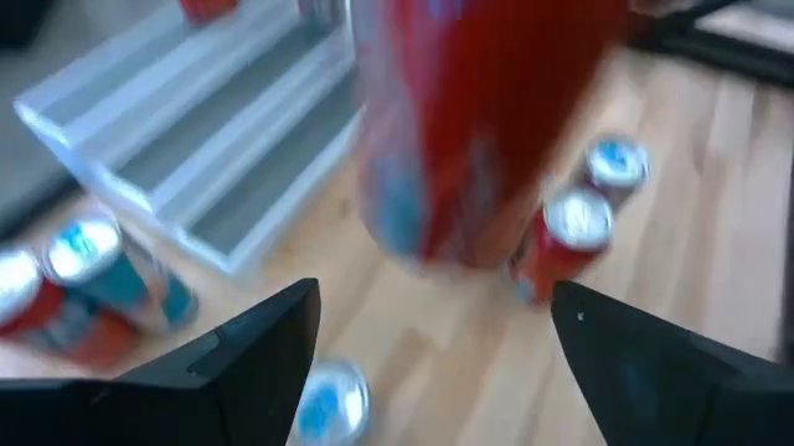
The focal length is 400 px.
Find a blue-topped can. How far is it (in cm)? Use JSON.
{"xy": [97, 262], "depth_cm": 27.0}
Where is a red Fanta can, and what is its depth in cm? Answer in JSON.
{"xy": [478, 66], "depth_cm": 8.4}
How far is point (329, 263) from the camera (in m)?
0.42
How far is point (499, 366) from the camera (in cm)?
37.0
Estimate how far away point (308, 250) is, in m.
0.42
